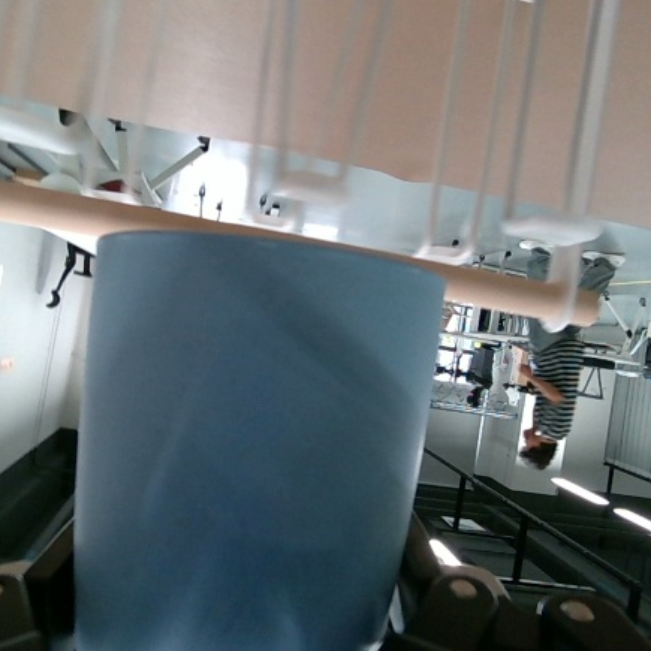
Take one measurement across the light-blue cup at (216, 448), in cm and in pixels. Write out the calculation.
Actual size: about 6.3 cm
Edge pixels: (80, 435), (418, 468)
Apparent size = sqrt((418 - 80)^2 + (468 - 435)^2) = 340 px
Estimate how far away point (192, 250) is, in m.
0.090
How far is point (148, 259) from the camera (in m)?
0.094
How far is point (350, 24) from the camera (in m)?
0.349
